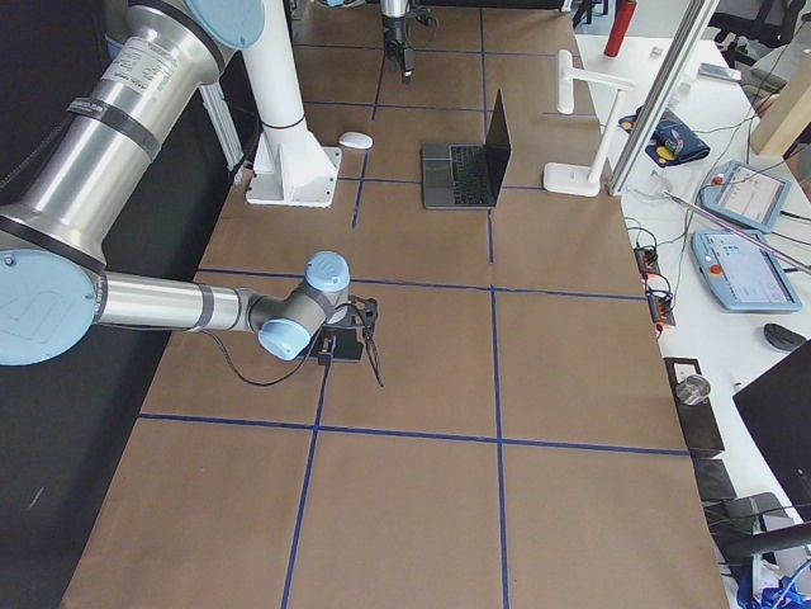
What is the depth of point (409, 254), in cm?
130.3
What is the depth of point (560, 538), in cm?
89.7
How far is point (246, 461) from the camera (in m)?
0.98
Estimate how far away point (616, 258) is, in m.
1.30
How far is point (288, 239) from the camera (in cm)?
134.0
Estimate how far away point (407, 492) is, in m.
0.95
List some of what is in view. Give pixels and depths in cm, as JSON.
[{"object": "black mouse pad", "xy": [333, 344], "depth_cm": 99.3}, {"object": "grey open laptop", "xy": [463, 176], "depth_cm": 147.4}, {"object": "aluminium frame post", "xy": [696, 19], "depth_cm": 101.8}, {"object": "metal rod tool", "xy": [688, 204], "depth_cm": 155.5}, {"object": "orange black electronics board", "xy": [659, 305], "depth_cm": 129.0}, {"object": "red bottle", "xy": [622, 18], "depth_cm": 200.4}]
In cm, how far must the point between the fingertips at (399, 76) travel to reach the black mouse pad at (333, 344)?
84.7
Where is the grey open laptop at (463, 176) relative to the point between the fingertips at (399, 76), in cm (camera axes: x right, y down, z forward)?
19.8, 26.7, 10.3
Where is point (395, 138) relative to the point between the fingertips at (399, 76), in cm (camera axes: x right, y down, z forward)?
-1.6, 10.4, 23.0
